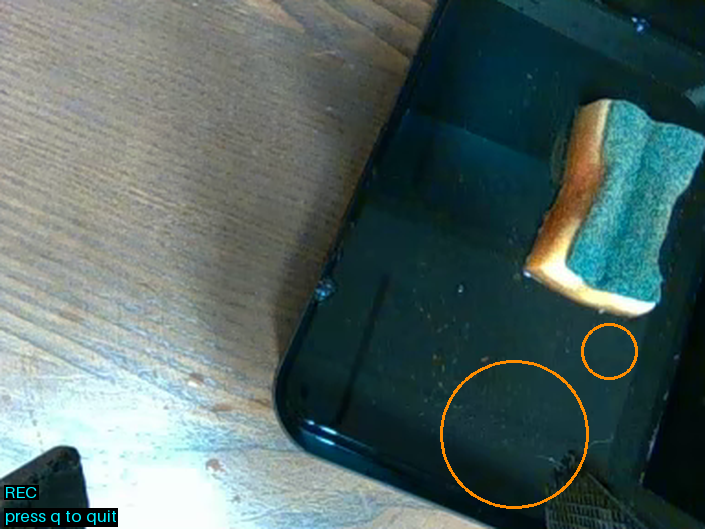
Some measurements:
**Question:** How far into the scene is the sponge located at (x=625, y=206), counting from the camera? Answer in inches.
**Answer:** 10.7

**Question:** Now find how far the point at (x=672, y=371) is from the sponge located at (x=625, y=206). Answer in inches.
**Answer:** 3.5

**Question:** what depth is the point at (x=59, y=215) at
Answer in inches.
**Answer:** 9.8

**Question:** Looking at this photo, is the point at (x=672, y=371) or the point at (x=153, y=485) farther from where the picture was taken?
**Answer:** point at (x=672, y=371)

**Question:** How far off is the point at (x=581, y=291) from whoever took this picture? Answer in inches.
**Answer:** 10.6

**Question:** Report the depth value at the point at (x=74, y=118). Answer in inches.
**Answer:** 10.1

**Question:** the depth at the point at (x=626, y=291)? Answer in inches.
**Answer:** 10.5

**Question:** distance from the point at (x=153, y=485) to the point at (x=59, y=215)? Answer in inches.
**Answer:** 4.7

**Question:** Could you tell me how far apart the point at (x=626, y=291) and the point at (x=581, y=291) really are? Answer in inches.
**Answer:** 0.7

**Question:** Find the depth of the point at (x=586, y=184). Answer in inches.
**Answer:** 10.9

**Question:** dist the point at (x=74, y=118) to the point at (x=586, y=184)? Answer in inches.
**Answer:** 9.1

